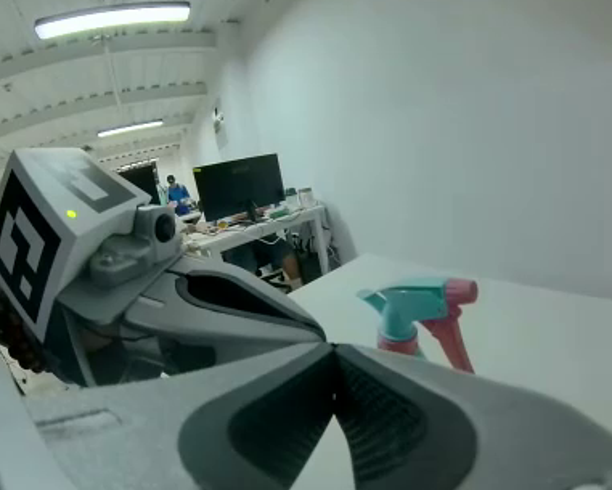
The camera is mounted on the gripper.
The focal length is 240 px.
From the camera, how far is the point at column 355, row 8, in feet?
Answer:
3.3
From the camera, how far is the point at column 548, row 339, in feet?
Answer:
0.8
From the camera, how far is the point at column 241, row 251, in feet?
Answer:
6.1
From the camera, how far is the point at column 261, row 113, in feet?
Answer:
7.5
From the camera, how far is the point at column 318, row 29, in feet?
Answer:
4.2
